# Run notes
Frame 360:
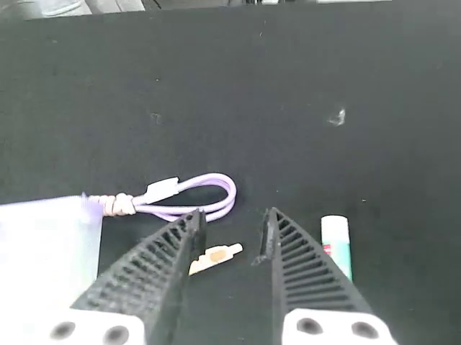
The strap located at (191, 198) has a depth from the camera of 12 inches.
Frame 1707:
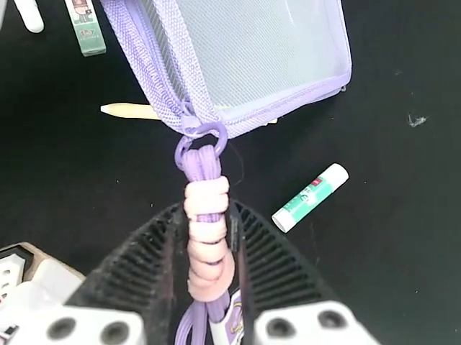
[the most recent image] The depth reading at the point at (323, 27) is 11 inches.
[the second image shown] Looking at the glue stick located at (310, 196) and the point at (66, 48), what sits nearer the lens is the point at (66, 48).
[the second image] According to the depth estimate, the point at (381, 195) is 14 inches from the camera.
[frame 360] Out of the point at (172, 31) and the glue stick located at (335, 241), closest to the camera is the glue stick located at (335, 241).
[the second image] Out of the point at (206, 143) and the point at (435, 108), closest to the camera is the point at (206, 143).
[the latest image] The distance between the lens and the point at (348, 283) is 13 inches.
